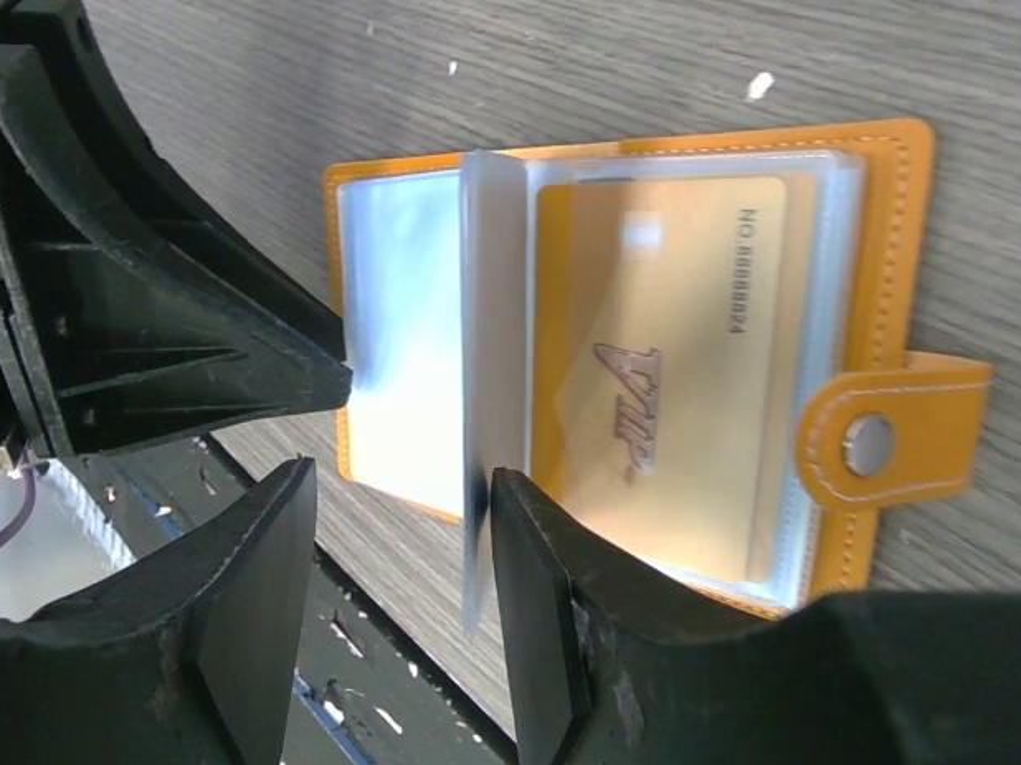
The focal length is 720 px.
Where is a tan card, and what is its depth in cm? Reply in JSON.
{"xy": [666, 296], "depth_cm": 15.2}
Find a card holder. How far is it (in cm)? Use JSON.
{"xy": [881, 433], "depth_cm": 10.5}
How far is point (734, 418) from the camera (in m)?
0.148
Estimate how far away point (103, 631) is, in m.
0.061
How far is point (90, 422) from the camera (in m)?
0.191
